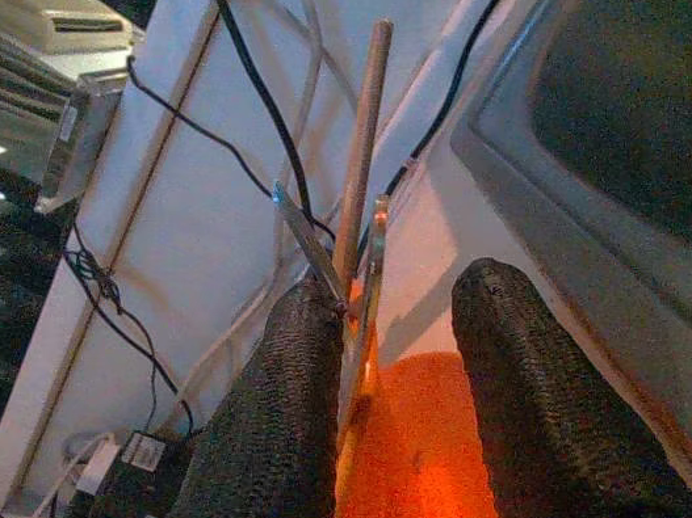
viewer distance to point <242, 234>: 480 mm
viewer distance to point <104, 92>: 406 mm
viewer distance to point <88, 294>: 494 mm
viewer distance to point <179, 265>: 497 mm
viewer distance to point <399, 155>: 449 mm
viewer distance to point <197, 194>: 466 mm
